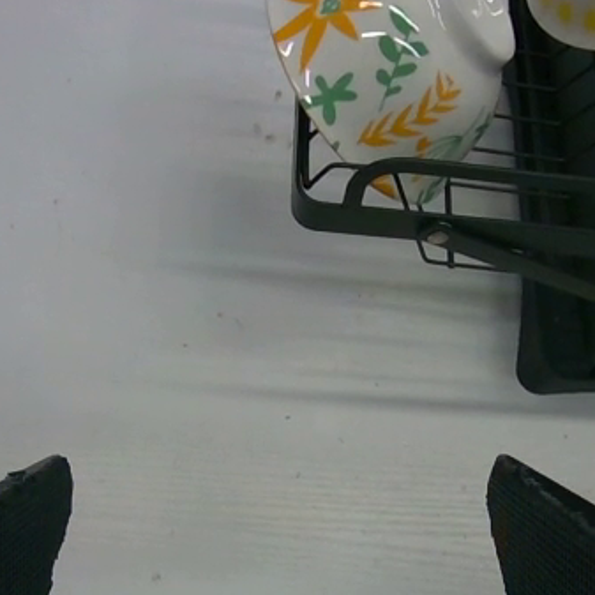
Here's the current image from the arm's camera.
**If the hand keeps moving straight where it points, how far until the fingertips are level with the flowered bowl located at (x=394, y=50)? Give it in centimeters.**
16.9 cm

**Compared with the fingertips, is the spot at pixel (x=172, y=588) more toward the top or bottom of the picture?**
bottom

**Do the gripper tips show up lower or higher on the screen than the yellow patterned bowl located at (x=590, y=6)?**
lower

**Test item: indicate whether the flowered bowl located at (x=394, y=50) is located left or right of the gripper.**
right

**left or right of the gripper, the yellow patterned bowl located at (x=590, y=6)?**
right

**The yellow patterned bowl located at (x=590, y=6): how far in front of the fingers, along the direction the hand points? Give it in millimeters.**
277 mm

